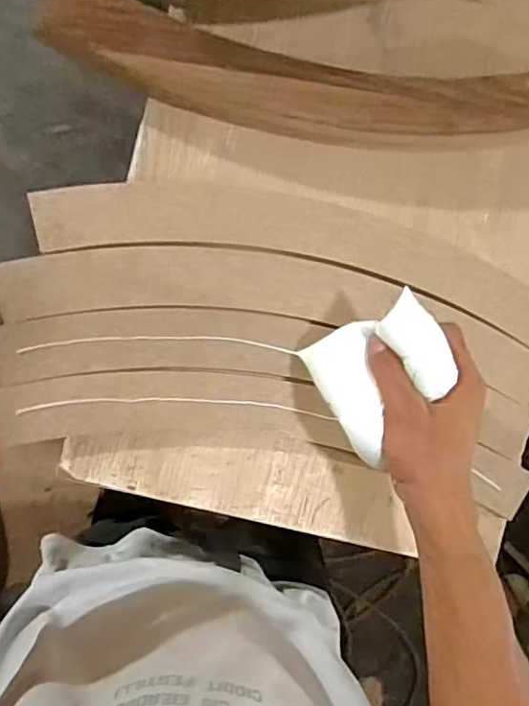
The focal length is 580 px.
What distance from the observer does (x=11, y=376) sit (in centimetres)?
43.0

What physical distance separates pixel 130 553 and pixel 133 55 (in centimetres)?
40.7

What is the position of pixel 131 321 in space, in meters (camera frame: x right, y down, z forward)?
(-0.104, -0.023, 0.451)

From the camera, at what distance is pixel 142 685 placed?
0.962 feet

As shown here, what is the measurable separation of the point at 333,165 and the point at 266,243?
0.314 ft

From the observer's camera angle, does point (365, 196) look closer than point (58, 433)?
No

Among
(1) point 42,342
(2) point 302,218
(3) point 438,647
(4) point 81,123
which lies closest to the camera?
(3) point 438,647

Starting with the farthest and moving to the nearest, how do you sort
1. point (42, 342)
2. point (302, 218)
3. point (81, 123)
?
point (81, 123) → point (302, 218) → point (42, 342)

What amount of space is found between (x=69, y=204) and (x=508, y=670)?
17.39 inches

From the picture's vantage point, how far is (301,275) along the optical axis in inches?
18.84

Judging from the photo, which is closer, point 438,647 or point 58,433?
point 438,647

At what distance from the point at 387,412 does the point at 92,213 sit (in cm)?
26.8

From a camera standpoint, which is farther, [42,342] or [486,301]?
[486,301]

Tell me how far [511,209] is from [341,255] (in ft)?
0.53

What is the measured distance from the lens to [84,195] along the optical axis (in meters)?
0.46

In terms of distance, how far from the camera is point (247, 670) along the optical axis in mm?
316

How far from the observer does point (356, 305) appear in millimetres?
482

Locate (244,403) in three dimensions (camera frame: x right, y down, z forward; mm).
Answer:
(-16, 42, 461)

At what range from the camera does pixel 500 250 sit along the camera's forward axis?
20.67 inches

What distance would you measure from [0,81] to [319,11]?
3.999 ft

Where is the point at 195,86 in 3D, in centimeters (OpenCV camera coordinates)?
(-5.4, -19.8, 46.5)

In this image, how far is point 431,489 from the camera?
370 millimetres

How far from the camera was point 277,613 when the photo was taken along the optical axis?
419 mm
